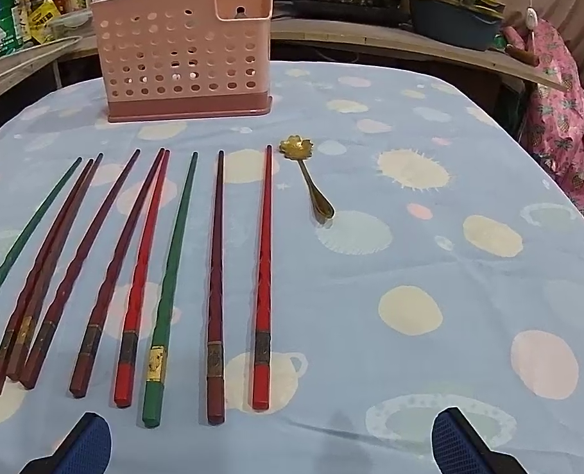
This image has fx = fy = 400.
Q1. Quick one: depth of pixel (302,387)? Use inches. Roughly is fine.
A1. 7

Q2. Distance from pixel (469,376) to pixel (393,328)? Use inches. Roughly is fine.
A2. 2

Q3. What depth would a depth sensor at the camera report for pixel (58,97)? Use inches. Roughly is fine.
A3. 20

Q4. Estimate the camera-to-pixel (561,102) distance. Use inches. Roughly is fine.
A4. 32

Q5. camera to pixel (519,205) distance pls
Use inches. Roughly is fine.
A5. 12

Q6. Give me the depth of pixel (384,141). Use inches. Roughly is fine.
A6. 14

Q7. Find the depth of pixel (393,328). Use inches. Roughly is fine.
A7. 8

